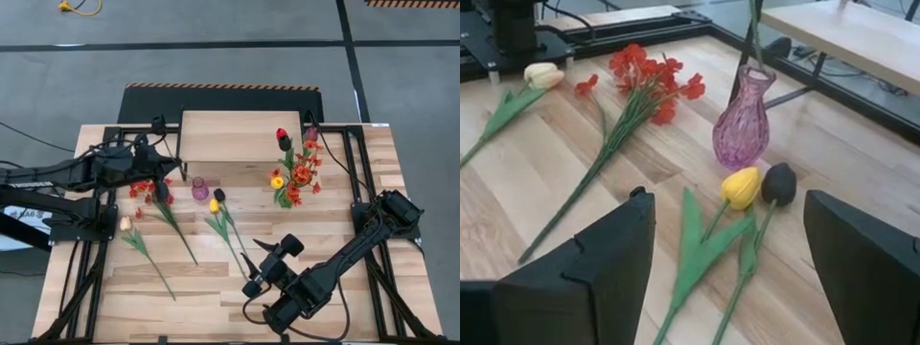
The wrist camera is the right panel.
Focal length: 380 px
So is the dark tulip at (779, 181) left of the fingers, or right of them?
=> right
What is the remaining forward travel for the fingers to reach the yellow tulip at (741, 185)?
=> 0.224 meters
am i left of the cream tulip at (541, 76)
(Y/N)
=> N
